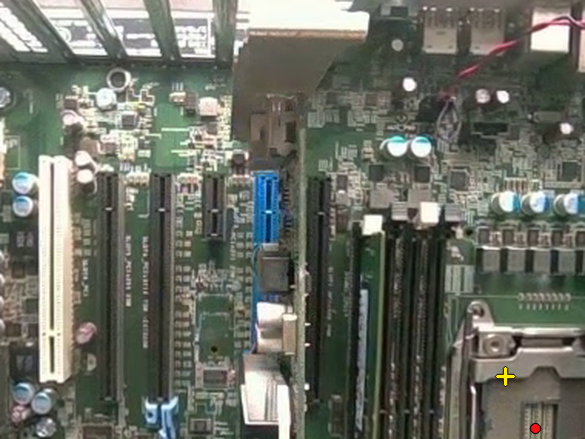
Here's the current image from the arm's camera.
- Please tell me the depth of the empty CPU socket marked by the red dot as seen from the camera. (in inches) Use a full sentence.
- From where the picture was taken, the empty CPU socket marked by the red dot is about 9.9 in away.
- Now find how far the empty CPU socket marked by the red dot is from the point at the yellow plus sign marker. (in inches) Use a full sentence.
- Going straight from the point at the yellow plus sign marker to the empty CPU socket marked by the red dot covers 1.1 in.
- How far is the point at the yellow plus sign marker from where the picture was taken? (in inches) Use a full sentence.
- The camera sees the point at the yellow plus sign marker at a depth of 9.7 in.
